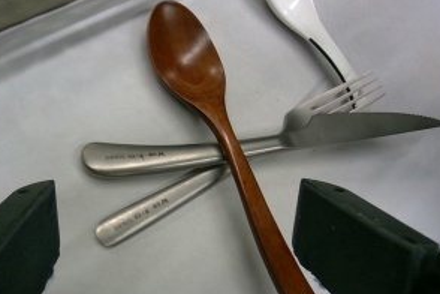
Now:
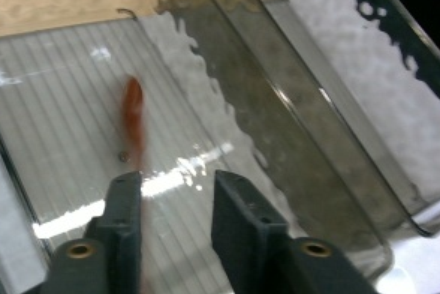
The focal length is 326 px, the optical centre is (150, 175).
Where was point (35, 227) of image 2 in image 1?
out of view
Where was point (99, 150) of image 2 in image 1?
out of view
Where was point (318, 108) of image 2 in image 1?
out of view
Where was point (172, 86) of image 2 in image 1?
out of view
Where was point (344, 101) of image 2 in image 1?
out of view
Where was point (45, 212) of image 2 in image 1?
out of view
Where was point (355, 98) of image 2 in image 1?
out of view
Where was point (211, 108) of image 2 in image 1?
out of view
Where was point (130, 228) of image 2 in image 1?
on the gripper
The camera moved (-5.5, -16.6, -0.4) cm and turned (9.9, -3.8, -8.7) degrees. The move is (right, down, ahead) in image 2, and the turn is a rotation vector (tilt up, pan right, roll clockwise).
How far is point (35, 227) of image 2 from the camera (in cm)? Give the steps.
In image 1: out of view, so can't triangulate
Depth ≈ 19.3 cm
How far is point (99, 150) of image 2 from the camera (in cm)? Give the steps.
In image 1: out of view, so can't triangulate
Depth ≈ 22.4 cm
